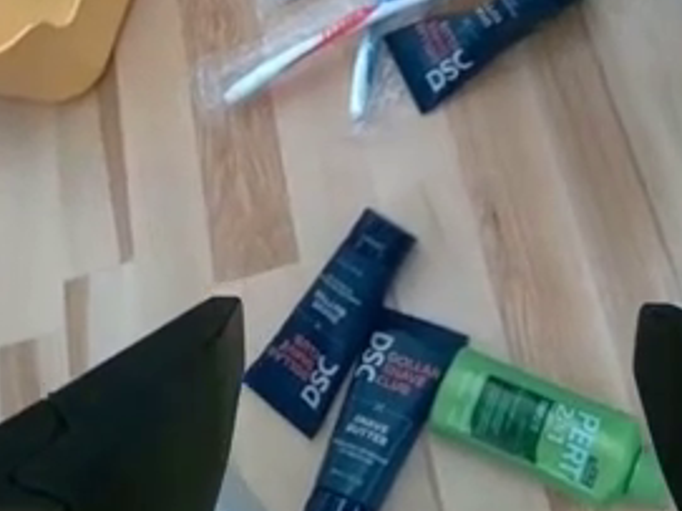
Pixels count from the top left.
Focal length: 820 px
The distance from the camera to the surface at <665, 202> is 0.35 m.
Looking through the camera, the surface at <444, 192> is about 0.39 m away.
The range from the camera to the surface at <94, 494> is 0.06 m.
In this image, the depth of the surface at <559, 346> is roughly 0.35 m.
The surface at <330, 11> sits 0.43 m from the camera.
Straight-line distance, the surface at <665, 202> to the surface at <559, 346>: 0.08 m.
